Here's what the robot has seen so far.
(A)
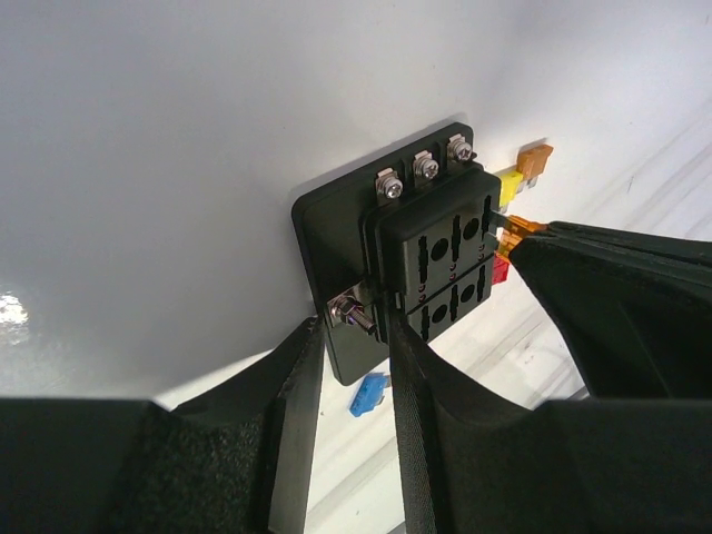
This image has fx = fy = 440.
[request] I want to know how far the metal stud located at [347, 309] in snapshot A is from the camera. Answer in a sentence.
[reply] I'd say 14.1 centimeters.
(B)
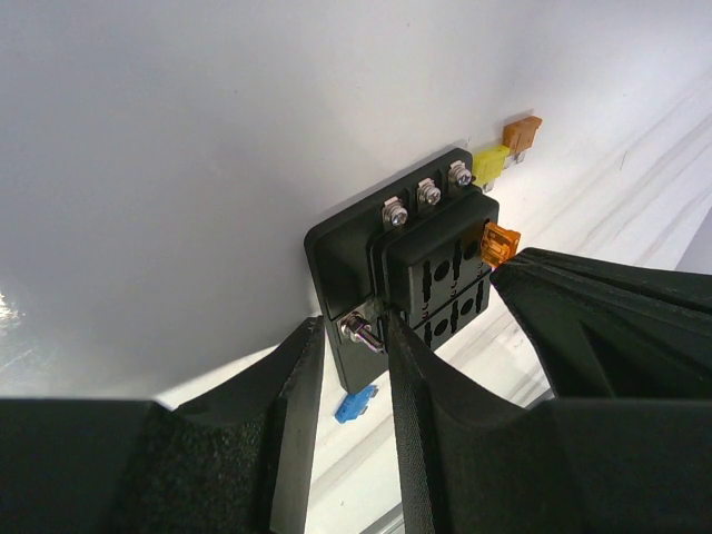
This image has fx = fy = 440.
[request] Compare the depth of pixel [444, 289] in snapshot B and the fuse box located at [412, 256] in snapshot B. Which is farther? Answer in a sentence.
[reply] It would be pixel [444, 289] in snapshot B.
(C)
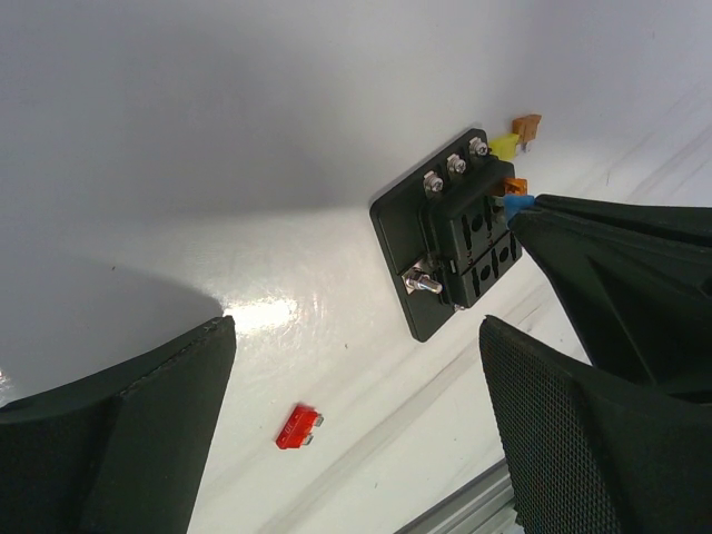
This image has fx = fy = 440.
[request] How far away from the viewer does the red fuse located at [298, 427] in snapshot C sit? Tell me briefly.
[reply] 18.7 centimeters.
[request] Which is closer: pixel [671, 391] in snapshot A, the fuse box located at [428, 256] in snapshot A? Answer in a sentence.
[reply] Pretty sure it's pixel [671, 391] in snapshot A.
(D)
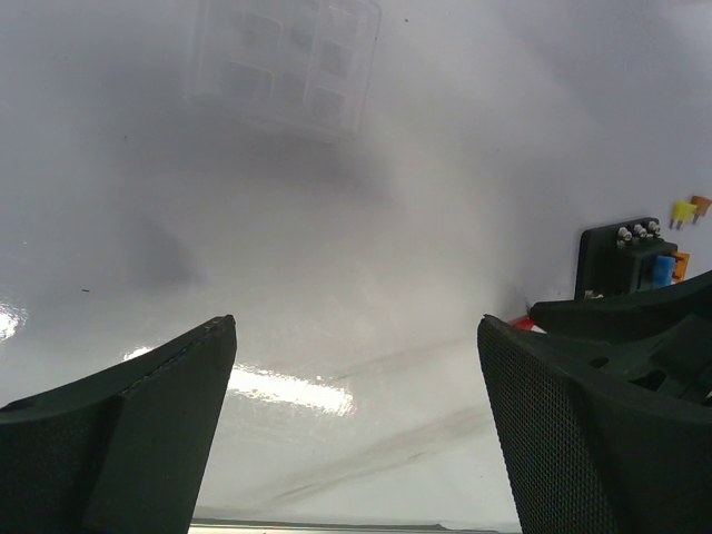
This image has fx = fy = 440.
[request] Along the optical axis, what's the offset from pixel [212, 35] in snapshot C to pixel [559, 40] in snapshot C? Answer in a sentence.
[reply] Pixel [559, 40] in snapshot C sits 9.3 centimeters further back.
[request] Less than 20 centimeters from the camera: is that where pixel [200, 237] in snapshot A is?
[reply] Yep.
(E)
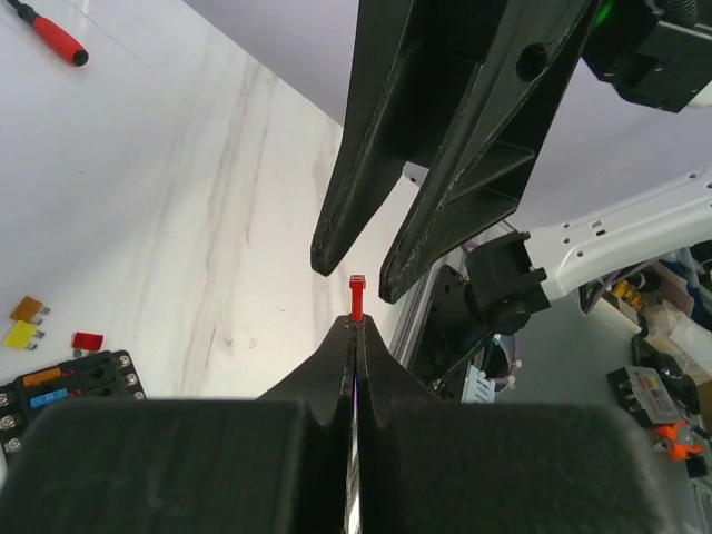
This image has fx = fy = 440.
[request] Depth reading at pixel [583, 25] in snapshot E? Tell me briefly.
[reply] Maybe 13.6 centimeters.
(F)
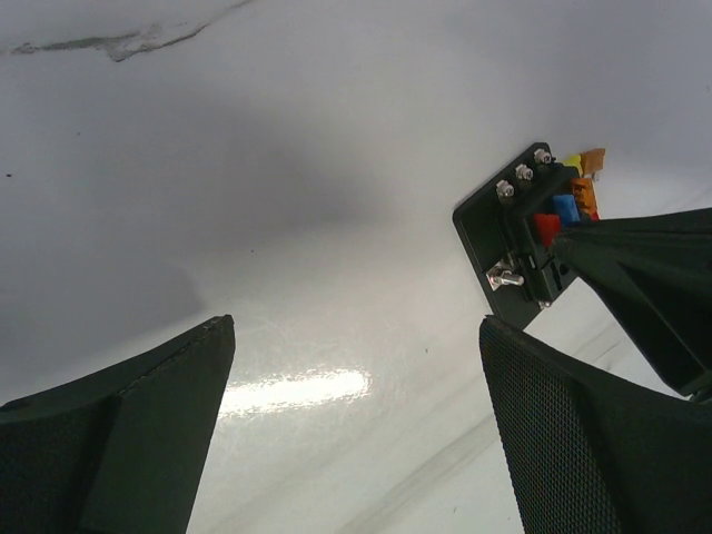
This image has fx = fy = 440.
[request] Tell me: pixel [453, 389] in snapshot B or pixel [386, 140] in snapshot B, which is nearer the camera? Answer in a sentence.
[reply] Pixel [453, 389] in snapshot B is closer.
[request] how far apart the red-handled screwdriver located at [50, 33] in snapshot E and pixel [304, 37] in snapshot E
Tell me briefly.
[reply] Roughly 33.5 centimeters.
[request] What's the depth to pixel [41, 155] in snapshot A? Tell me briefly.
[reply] Roughly 8.0 centimeters.
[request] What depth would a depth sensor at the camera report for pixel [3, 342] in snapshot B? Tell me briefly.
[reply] Somewhere near 9.0 centimeters.
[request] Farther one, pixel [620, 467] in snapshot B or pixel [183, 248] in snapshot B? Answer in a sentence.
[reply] Pixel [183, 248] in snapshot B is farther.
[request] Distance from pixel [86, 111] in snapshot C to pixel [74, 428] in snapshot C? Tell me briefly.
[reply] Looks like 7.5 centimeters.
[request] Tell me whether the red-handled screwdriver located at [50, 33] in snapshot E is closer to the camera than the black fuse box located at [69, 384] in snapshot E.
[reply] Nope.
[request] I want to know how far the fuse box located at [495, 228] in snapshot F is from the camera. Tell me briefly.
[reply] Depth: 21.6 centimeters.
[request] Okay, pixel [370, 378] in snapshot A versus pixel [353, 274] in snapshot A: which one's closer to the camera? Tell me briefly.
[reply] Pixel [353, 274] in snapshot A, I think.
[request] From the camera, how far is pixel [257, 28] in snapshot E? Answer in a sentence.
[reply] I'd estimate 65.6 centimeters.
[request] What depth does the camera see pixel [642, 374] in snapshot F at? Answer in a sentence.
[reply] It's roughly 33.2 centimeters from the lens.
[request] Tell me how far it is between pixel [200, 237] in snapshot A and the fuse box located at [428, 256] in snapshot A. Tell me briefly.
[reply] About 6.7 centimeters, straight-line.
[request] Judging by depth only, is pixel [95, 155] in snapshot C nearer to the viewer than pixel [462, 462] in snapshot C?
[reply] Yep.
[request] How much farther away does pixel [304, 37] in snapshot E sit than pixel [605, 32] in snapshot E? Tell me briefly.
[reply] Something like 45.1 centimeters.
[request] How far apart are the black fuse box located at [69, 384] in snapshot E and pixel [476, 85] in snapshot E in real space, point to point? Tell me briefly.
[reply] Just about 30.8 centimeters.
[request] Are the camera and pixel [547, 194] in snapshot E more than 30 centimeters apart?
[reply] Yep.
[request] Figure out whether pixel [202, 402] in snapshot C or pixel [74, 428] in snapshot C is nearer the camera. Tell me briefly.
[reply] Pixel [74, 428] in snapshot C, by the look of it.
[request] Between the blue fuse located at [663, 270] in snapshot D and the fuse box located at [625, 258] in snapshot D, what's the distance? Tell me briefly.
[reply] Looks like 2.7 centimeters.
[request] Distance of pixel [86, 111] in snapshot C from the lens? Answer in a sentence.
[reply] It's 10.5 centimeters away.
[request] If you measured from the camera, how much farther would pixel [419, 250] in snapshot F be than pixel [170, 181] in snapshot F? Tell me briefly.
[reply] by 5.6 centimeters
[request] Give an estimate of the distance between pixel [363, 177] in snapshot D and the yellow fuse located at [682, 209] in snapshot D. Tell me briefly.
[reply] Close to 24.9 centimeters.
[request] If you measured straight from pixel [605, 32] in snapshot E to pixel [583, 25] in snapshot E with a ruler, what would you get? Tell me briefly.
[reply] Roughly 9.0 centimeters in a straight line.
